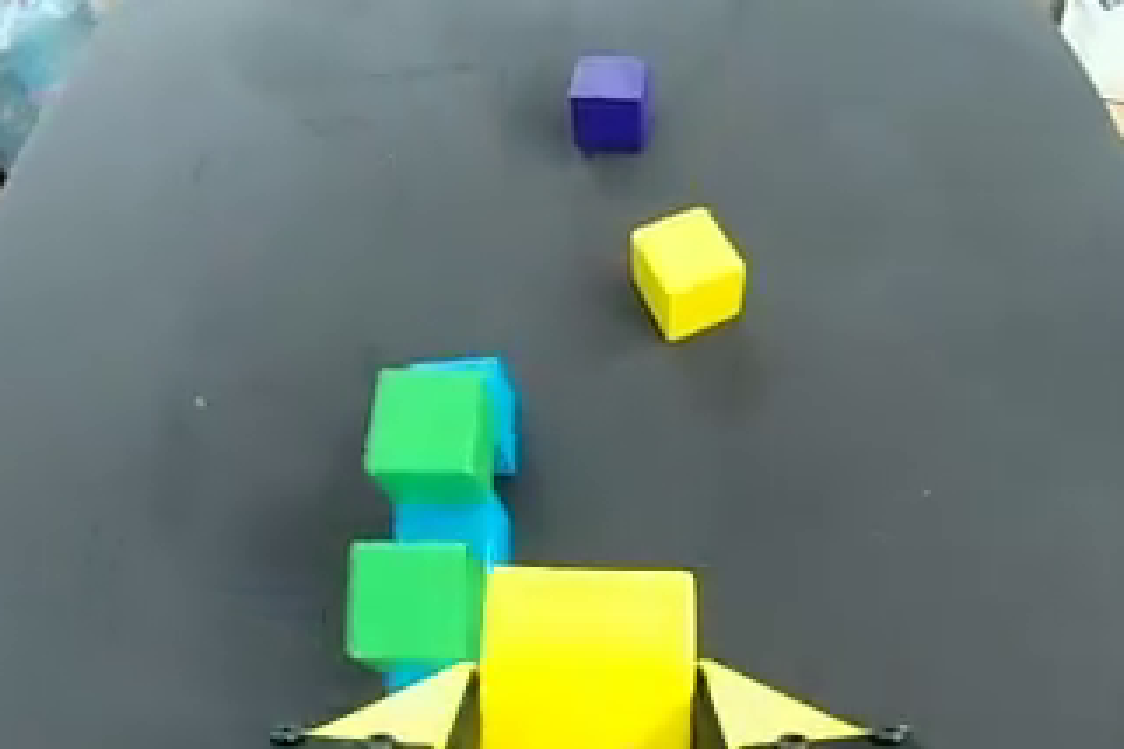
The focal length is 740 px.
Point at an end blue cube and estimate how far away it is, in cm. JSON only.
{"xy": [607, 96], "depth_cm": 29.1}
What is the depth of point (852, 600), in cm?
22.2
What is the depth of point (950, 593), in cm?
22.0
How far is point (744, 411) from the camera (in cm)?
25.6
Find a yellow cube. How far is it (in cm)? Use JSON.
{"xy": [586, 649], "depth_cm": 10.0}
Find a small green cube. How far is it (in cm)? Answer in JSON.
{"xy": [414, 589], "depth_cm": 17.5}
